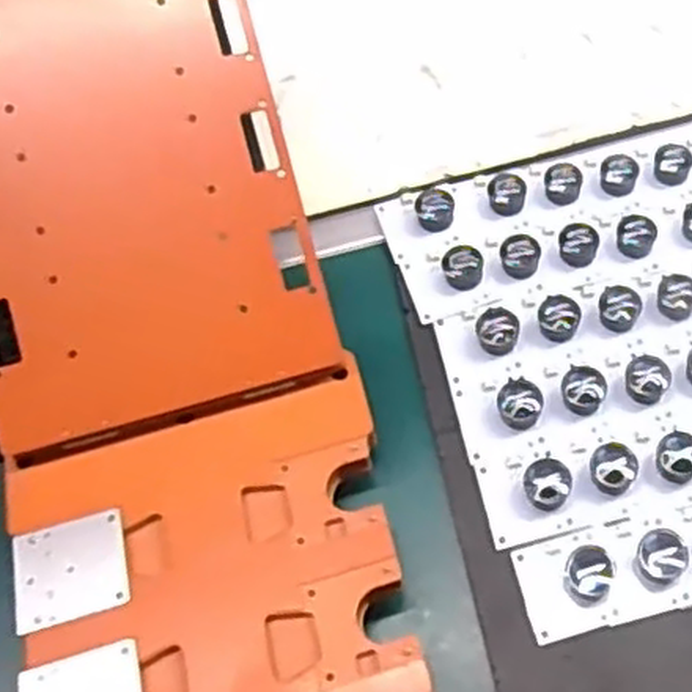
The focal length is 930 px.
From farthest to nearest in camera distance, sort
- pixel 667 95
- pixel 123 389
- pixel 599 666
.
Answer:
pixel 667 95 → pixel 123 389 → pixel 599 666

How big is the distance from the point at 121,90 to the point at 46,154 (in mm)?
47

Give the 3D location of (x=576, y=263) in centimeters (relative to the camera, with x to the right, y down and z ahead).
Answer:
(13.1, -4.7, 51.4)

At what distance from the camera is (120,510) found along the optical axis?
0.452 meters

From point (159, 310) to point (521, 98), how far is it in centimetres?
27.2

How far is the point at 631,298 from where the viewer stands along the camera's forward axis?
19.03 inches

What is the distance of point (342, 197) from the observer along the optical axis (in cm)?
56.2

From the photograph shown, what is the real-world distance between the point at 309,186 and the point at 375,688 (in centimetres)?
29.1

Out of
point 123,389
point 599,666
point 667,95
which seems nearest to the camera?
point 599,666

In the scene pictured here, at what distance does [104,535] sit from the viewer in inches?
17.55

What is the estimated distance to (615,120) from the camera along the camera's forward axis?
56.6cm

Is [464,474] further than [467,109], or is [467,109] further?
[467,109]

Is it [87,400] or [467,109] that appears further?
[467,109]

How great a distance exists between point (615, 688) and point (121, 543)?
0.755 feet

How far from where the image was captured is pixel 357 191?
0.563m

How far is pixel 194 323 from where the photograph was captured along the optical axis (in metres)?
0.459

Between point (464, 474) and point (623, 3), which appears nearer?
point (464, 474)

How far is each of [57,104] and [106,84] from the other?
0.025m

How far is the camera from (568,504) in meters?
0.451

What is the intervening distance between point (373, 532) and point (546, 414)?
11.0 cm

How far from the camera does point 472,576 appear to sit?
447mm

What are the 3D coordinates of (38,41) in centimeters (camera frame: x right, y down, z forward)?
(-14.6, -14.7, 46.2)

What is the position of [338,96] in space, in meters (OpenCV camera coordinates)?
(-0.004, -0.160, 0.592)
